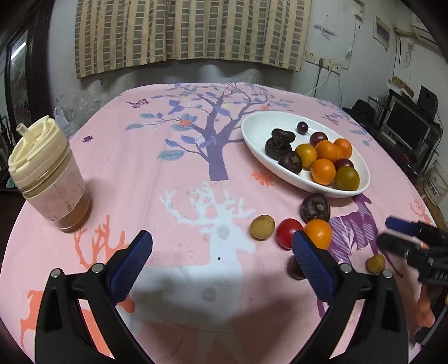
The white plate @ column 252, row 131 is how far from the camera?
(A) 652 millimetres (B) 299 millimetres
(B)
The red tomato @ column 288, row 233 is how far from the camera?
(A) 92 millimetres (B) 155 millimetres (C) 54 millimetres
(B)
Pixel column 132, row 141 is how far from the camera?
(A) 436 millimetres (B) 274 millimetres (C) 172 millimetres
(B)
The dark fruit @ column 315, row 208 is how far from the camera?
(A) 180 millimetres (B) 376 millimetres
(A)
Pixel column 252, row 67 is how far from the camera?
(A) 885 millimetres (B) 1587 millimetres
(A)
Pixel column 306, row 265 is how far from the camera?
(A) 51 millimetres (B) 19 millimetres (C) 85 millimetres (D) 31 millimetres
(C)
